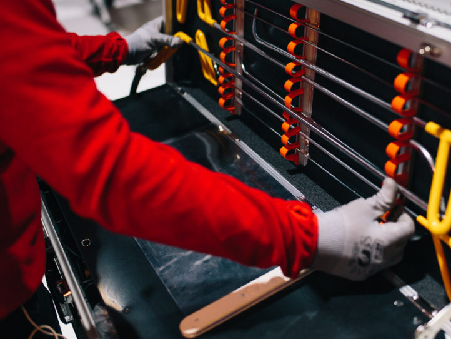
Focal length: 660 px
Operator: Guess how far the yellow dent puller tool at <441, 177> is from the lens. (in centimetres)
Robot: 103.9
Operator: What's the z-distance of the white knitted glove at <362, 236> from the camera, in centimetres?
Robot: 107.0
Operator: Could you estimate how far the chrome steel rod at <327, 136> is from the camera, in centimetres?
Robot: 129.9
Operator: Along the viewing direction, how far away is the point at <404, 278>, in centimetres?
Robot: 118.2
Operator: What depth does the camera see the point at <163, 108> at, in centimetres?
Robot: 179.4
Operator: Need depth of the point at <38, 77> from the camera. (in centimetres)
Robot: 83.2
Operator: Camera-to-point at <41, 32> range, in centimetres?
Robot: 84.3
